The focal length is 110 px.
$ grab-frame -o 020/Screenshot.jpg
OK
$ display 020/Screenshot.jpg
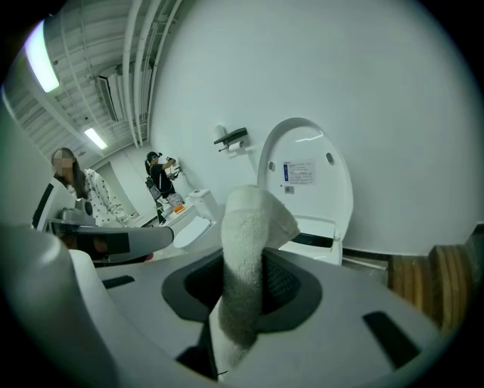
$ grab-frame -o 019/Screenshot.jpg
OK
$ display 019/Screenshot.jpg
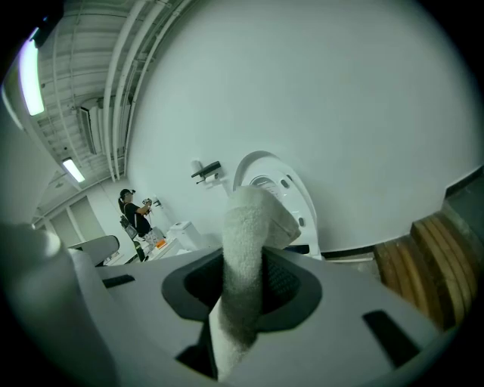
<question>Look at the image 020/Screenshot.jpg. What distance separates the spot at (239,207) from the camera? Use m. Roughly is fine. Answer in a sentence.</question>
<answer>The distance between the lens and the spot at (239,207) is 0.10 m.</answer>
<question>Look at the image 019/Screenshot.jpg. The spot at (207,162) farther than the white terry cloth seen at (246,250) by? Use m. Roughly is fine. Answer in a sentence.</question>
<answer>The depth of the spot at (207,162) minus the depth of the white terry cloth seen at (246,250) comes out to 0.83 m.</answer>
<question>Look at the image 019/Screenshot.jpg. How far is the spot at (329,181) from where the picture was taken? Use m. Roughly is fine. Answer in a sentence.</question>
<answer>Measured from the camera, the spot at (329,181) is 0.55 m away.</answer>
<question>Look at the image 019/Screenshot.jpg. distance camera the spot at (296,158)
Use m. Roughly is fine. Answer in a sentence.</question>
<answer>Relative to the camera, the spot at (296,158) sits at a depth of 0.59 m.</answer>
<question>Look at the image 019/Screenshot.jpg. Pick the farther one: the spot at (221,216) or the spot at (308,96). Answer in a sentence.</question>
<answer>Of the pair the spot at (221,216) and the spot at (308,96), the one farther out is the spot at (221,216).</answer>
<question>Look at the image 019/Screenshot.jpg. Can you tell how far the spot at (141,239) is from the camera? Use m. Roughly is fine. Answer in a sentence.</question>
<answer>From the lens, the spot at (141,239) is about 1.45 m away.</answer>
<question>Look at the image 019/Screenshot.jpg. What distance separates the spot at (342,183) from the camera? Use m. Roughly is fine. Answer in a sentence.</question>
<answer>By my estimate, the spot at (342,183) is 0.52 m from the camera.</answer>
